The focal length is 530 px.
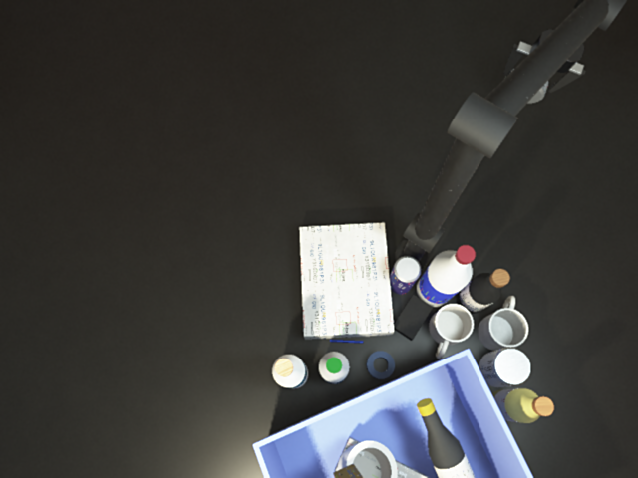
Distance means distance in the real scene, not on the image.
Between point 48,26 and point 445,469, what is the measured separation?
142.3 centimetres

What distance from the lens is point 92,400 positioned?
1128mm

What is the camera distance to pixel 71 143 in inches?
51.37

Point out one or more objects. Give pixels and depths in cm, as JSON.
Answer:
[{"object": "bottle", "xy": [443, 444], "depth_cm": 94.0}, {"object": "can", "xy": [505, 367], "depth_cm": 101.8}, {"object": "mug", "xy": [450, 326], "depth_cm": 114.8}]

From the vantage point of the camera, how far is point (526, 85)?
0.654m

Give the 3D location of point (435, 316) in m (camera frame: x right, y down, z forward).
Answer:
(0.239, 0.159, 1.099)

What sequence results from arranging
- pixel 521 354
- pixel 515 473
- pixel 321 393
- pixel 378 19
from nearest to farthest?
pixel 515 473
pixel 521 354
pixel 321 393
pixel 378 19

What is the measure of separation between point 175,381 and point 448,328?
23.30 inches

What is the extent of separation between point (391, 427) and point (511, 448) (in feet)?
0.897

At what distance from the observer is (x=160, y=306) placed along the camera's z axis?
118.3cm

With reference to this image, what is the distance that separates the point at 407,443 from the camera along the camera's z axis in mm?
1084

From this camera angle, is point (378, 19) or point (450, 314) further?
point (378, 19)

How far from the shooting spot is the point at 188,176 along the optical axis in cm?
127.1

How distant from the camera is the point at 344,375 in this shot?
101.3cm

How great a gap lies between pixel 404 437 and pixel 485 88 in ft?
2.772

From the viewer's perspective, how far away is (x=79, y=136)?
1310 mm

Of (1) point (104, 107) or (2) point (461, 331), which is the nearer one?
(2) point (461, 331)

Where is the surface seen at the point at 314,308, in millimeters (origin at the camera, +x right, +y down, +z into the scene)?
(-9, 145, 1116)
